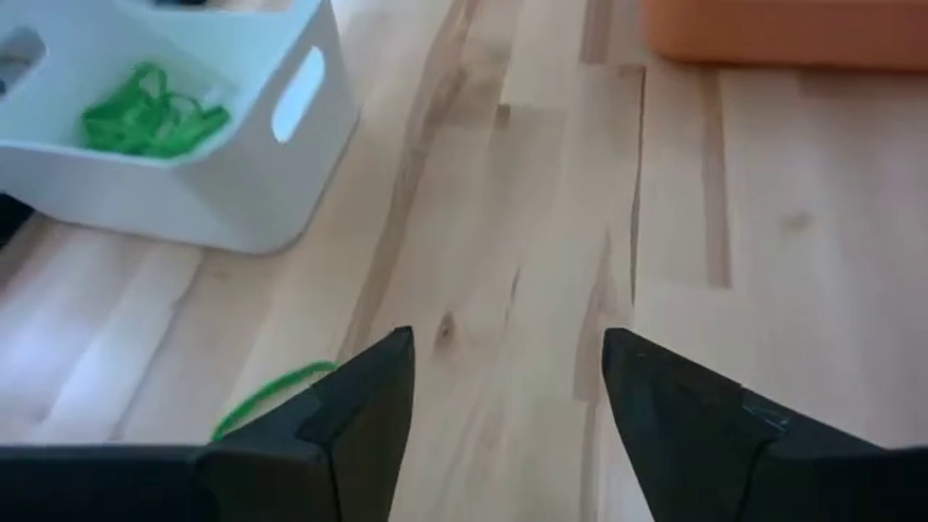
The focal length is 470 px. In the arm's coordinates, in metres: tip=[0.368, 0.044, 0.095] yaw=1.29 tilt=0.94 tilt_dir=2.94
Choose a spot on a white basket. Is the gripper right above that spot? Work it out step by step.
White basket: at (226, 196)
Spot straight below the gripper: (518, 445)
Offset right in the image ≈ -0.122 m
Offset up in the image ≈ 0.095 m
Image right, in the arm's axes = (cos(yaw), sin(yaw)) = (cos(1.29), sin(1.29)) = (0.277, 0.961)
Image up, in the arm's axes = (-sin(yaw), cos(yaw)) = (-0.961, 0.277)
Move = offset right × image right + offset up × image up = -0.122 × (0.277, 0.961) + 0.095 × (-0.961, 0.277) = (-0.125, -0.091) m
Target = tip + move = (0.368, 0.044) + (-0.125, -0.091) = (0.243, -0.047) m
Distance to move = √((-0.125)² + (-0.091)²) = 0.155 m
Lined up (within 0.02 m)? 0.155 ≥ 0.02, so no
